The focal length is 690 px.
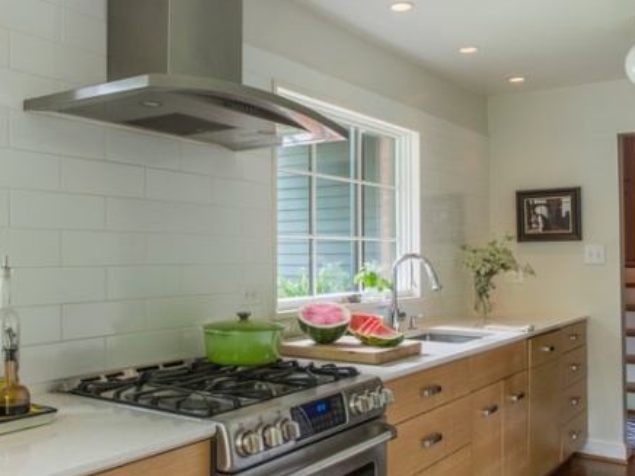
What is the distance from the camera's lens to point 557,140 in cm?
445

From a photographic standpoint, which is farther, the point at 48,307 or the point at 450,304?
the point at 450,304

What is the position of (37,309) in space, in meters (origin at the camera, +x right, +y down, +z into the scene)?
(-0.76, 0.19, 1.82)

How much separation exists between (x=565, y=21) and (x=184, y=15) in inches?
78.1

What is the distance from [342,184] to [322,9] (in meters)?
0.87

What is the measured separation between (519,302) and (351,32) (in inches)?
87.9

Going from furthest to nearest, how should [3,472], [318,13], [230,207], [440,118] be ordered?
1. [440,118]
2. [318,13]
3. [230,207]
4. [3,472]

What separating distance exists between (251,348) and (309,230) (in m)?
1.09

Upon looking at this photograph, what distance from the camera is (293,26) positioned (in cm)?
284

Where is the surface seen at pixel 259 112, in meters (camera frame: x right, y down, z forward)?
(-0.16, -0.35, 1.94)

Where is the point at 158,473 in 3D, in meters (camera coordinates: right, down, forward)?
(-0.31, 0.47, 1.34)

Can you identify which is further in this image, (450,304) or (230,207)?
(450,304)

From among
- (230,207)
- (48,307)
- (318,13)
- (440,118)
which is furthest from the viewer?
(440,118)

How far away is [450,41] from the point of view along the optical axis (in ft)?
11.2

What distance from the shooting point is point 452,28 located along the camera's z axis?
3.21 metres

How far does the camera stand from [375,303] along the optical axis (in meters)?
3.30

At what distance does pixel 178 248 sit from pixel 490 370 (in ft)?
4.71

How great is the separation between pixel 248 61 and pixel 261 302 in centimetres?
91

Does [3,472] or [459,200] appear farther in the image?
[459,200]

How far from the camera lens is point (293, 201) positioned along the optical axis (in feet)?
10.1

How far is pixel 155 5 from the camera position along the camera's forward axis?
1885 mm

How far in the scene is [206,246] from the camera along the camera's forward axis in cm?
239

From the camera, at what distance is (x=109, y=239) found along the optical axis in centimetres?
203
